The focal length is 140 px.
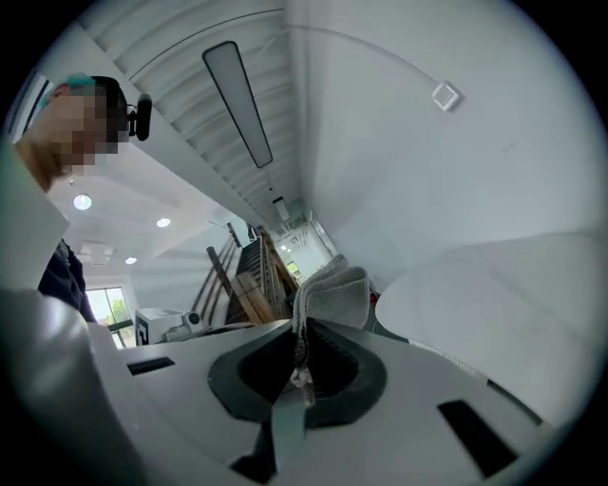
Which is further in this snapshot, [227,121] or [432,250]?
[227,121]

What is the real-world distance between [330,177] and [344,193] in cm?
27.3

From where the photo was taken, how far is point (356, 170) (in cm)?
107.6

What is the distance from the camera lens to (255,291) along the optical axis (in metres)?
1.09

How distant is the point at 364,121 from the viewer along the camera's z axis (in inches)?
26.51

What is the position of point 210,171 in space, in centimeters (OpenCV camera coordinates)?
(-106.4, -84.9, 136.2)

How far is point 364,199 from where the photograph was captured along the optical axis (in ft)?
4.04

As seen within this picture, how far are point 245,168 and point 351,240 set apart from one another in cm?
186.5

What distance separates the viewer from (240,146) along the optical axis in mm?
1385

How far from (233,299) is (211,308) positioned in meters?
0.69

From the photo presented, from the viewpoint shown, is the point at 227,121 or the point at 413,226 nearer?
the point at 413,226

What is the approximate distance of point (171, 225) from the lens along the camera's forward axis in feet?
8.17

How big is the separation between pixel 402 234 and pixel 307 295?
3.878 feet

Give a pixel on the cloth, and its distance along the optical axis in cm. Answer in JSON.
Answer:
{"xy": [333, 289], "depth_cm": 11.8}

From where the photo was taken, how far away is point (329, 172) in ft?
5.01

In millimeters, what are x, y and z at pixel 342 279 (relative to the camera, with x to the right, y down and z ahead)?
(34, 30, 120)

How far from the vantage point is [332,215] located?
230.6 centimetres

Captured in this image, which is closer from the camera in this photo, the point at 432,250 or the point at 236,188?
the point at 432,250
